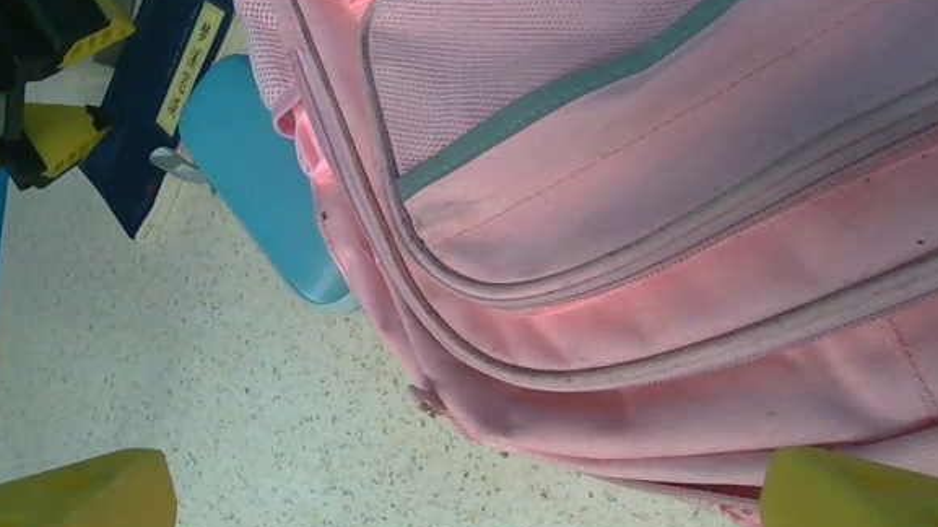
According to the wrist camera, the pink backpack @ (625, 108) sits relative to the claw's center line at 0.03 meters up.
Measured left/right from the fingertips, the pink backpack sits 0.04 meters to the right.
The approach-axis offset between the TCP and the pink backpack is 0.10 meters.
